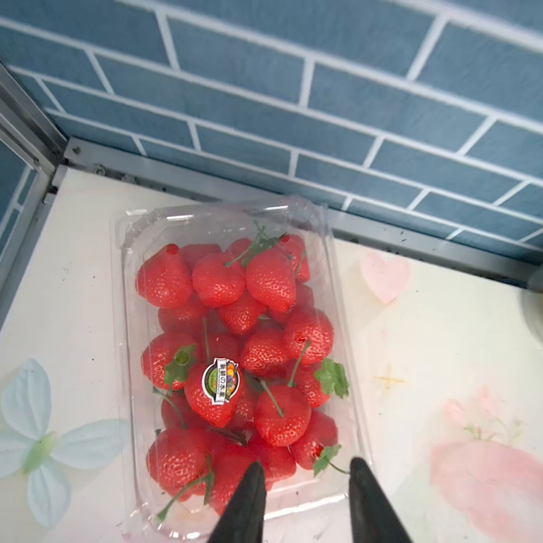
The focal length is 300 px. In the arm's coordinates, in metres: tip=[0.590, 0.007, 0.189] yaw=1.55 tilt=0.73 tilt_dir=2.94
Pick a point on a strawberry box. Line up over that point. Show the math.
Strawberry box: at (239, 372)
Spot straight below the gripper: (281, 416)
Offset right in the picture ~ -0.028 m
Offset up in the picture ~ 0.025 m
Picture right, in the arm's axes = (cos(yaw), sin(yaw)) = (cos(1.55), sin(1.55)) = (0.021, 1.000)
Picture up, in the arm's axes = (-sin(yaw), cos(yaw)) = (-1.000, 0.021)
Move = offset right * picture right + offset up * picture up = -0.028 * (0.021, 1.000) + 0.025 * (-1.000, 0.021) = (-0.026, -0.027) m
Goal = tip + move = (0.590, 0.007) + (-0.026, -0.027) = (0.564, -0.020) m
Length of the move = sqrt((-0.026)**2 + (-0.027)**2) = 0.037 m
Already lined up (within 0.02 m)? 0.037 >= 0.02, so no
